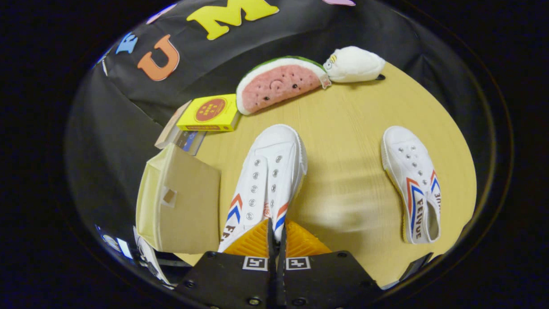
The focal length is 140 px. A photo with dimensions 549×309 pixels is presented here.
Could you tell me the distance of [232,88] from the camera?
67.6cm

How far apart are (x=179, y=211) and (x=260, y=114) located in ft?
1.306

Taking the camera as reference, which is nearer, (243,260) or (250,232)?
(243,260)

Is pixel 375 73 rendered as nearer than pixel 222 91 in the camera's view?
Yes

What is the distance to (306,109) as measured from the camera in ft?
1.262

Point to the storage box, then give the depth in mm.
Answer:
(183, 202), 235 mm

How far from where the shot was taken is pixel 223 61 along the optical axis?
531 millimetres

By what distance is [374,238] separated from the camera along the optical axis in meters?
0.147

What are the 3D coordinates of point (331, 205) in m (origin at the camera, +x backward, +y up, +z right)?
(-0.219, -0.100, 0.096)

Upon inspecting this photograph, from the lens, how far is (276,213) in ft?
0.404

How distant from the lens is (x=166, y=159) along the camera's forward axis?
0.778ft

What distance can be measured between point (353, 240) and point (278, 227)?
0.510 feet

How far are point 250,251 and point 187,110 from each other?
626 mm

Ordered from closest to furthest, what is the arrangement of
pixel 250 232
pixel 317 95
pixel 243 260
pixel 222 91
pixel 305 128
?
pixel 243 260 → pixel 250 232 → pixel 305 128 → pixel 317 95 → pixel 222 91

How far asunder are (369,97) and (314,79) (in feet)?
0.562

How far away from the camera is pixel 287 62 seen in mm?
332

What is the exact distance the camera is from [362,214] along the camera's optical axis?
183 mm

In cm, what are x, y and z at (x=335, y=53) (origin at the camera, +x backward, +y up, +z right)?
(-30.5, 35.9, 18.1)
